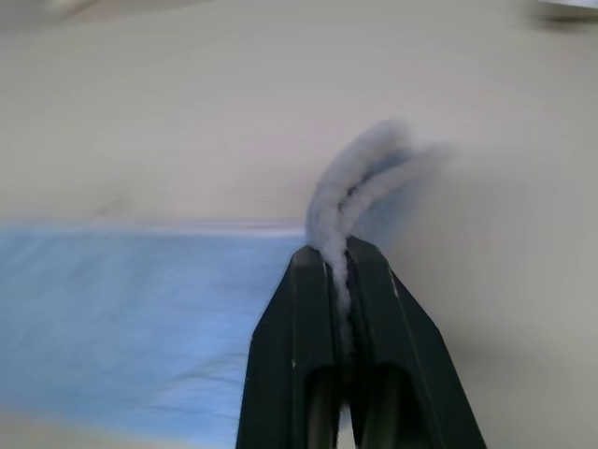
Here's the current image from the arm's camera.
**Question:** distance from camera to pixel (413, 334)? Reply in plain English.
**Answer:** About 0.062 m.

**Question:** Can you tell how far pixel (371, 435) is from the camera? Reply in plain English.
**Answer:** The camera is 0.063 m from pixel (371, 435).

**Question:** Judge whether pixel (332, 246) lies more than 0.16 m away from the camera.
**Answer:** nope

